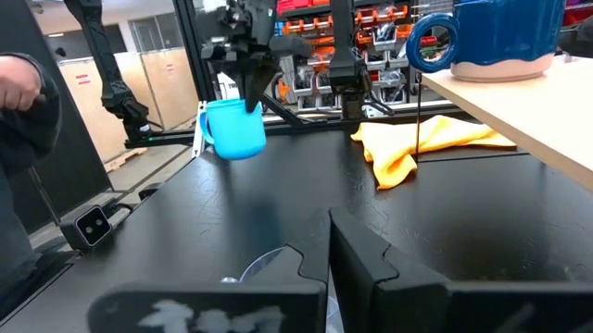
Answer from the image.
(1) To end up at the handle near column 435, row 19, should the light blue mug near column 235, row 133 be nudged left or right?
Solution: right
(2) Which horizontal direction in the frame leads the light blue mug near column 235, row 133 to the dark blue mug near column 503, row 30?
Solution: right
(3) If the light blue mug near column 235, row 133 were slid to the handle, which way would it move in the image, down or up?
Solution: up
